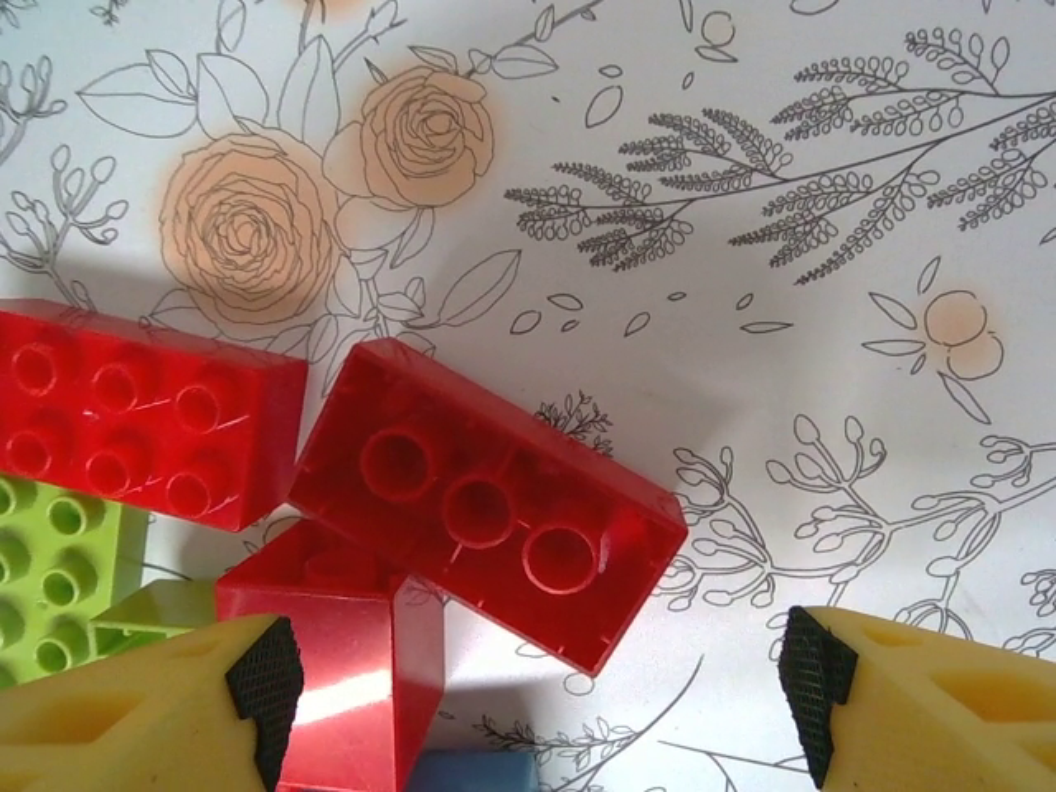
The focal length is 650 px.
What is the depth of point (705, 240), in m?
0.119
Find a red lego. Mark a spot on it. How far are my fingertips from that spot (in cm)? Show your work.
Where the fingertips would meet: at (541, 640), depth ≈ 9.3 cm
Red lego: at (167, 421), depth ≈ 11.8 cm
Forward = object depth - fingertip depth = 11.8 - 9.3 = 2.5 cm
Right of the fingertips ≈ -6.8 cm
Down from the fingertips ≈ -3.1 cm
Total distance = √(forward² + right² + down²) = √(2.5² + (-6.8)² + (-3.1)²) = 7.9 cm
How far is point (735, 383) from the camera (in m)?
0.123
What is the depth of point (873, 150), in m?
0.113
